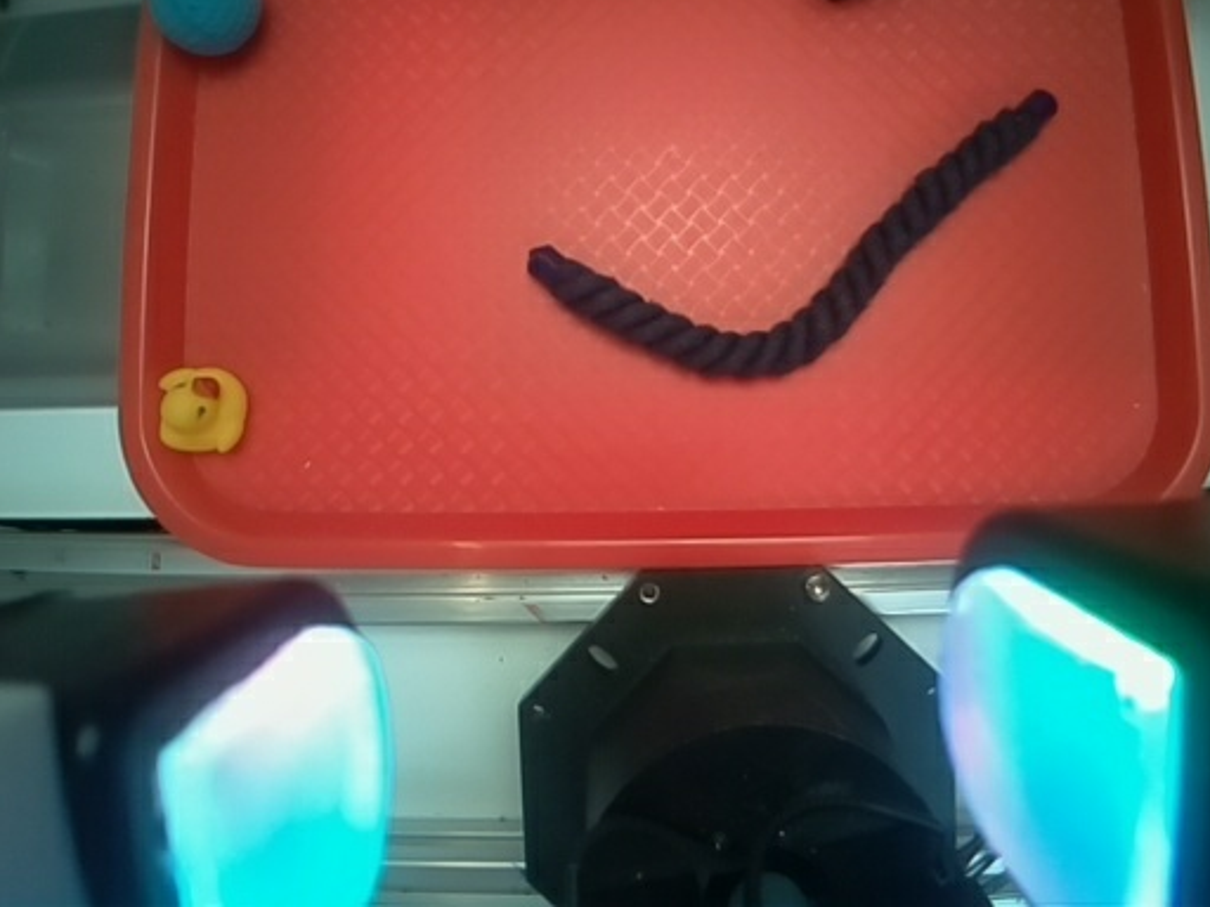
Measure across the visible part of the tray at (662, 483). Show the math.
Physical size: about 40.7 cm
Edge pixels: (130, 184), (1199, 171)
Size in the image = sqrt((1199 - 130)^2 + (184 - 171)^2) = 1069 px
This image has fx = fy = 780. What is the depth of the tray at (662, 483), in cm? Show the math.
Distance = focal length * physical size / size in the image = 780 * 40.7 / 1069 = 29.7 cm
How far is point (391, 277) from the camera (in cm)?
29.4
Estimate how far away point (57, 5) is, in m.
0.301
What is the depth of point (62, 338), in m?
0.290
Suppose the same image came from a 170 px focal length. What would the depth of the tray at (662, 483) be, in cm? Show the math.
Distance = focal length * physical size / size in the image = 170 * 40.7 / 1069 = 6.5 cm
